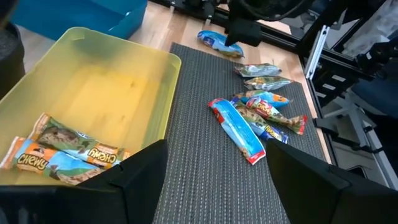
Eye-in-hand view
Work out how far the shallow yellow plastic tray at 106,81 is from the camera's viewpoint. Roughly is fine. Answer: ~14 inches.
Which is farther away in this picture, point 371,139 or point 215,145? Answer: Point 371,139.
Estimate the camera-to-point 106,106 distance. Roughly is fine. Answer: ~13 inches.
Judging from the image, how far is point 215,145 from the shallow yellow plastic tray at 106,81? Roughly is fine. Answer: ~9 inches.
